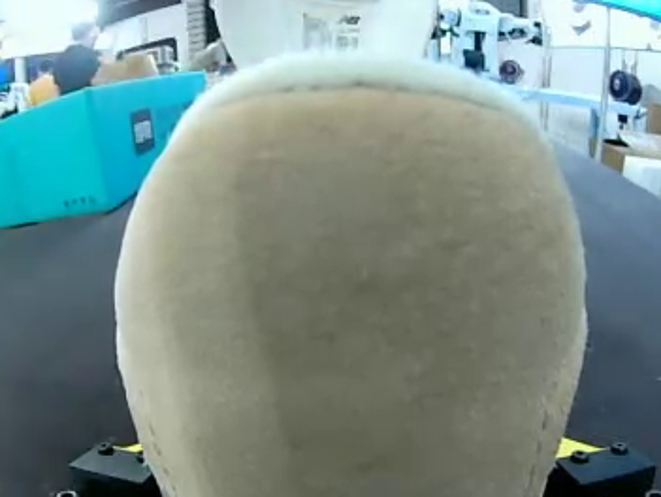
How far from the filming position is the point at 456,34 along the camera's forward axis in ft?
8.10

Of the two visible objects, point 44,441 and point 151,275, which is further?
point 44,441

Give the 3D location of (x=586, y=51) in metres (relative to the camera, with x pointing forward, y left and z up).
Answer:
(3.122, -2.563, 2.106)

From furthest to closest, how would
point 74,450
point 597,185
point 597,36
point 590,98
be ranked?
point 597,36
point 590,98
point 597,185
point 74,450

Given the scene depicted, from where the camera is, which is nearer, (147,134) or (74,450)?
(74,450)

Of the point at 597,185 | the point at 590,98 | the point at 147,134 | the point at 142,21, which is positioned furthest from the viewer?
the point at 142,21

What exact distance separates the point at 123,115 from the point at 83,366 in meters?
0.34

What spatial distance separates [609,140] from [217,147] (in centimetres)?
230.1

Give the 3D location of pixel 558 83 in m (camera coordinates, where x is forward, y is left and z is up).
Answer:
(3.802, -2.582, 1.979)

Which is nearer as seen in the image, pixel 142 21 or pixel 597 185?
pixel 597 185

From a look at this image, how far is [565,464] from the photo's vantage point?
0.203 feet

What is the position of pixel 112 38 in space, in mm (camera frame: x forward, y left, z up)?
(4575, 3214, 3075)

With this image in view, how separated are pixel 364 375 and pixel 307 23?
0.442 ft

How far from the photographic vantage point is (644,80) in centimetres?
235.3

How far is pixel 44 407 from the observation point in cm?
14.6

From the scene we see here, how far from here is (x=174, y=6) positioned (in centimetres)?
451.2

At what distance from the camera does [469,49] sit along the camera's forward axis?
271.4 cm

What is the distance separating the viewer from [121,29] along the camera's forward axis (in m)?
4.55

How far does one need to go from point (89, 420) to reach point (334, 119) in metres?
0.17

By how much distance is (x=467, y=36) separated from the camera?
8.721 feet

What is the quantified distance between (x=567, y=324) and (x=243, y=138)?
4.7cm

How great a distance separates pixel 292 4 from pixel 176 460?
0.474ft

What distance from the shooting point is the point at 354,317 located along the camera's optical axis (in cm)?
4.4
